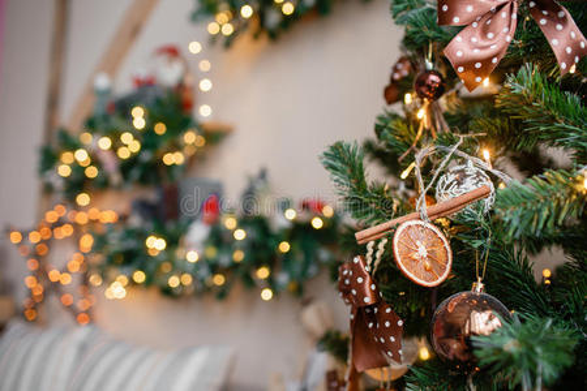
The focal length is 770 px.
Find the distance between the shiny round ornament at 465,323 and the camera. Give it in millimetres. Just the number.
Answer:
622
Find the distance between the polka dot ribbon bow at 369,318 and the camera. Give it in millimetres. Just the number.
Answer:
721
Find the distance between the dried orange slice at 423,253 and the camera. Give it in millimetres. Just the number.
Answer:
653
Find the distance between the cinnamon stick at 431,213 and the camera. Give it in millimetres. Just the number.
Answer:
673
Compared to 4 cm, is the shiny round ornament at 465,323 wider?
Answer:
yes
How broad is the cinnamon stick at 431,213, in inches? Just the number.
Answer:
0.4
